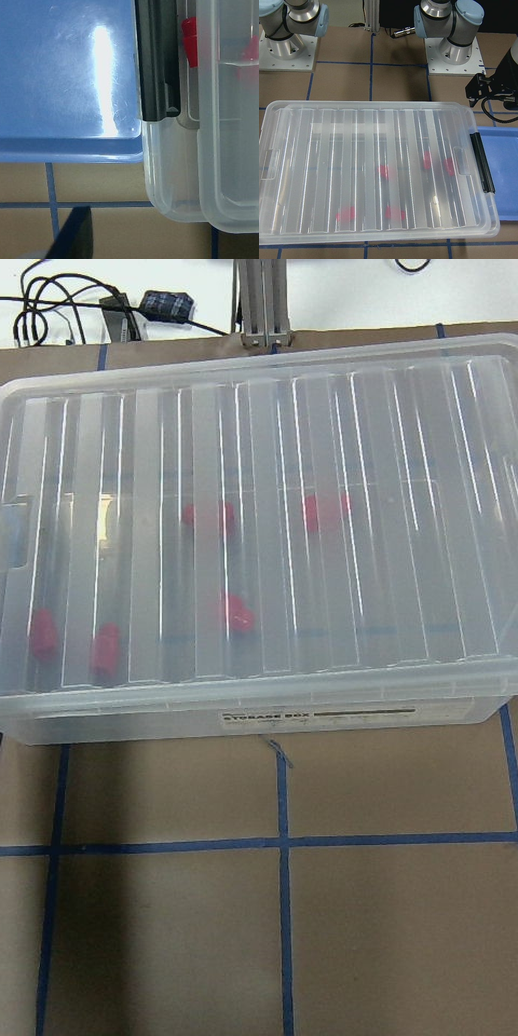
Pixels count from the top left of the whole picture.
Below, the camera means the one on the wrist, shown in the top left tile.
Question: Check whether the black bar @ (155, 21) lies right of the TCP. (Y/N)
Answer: N

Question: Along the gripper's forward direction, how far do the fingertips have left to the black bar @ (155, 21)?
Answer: 11.9 cm along the approach axis.

